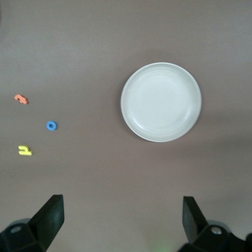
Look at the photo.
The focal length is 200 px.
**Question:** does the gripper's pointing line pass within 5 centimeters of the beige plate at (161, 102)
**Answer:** no

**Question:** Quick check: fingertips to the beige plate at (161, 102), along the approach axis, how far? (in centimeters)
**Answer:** 37.2 centimeters

